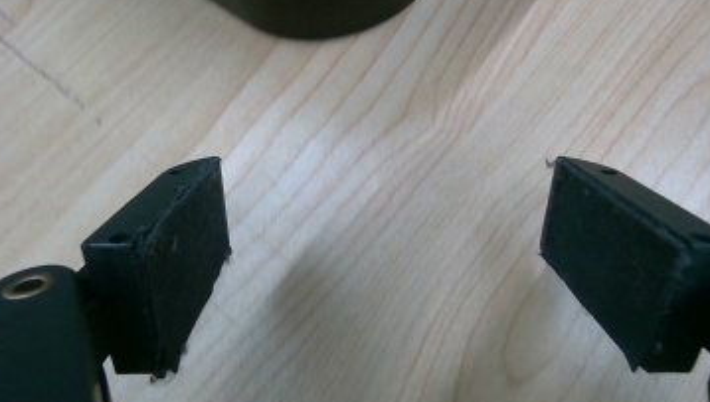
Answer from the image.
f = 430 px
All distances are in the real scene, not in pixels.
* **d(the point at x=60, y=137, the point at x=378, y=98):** 0.114 m
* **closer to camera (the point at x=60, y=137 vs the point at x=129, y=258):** the point at x=129, y=258
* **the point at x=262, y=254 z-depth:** 0.126 m
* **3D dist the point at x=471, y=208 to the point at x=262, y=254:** 0.062 m
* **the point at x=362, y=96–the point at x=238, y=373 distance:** 0.091 m
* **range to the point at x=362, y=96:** 0.140 m
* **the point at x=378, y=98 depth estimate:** 0.139 m
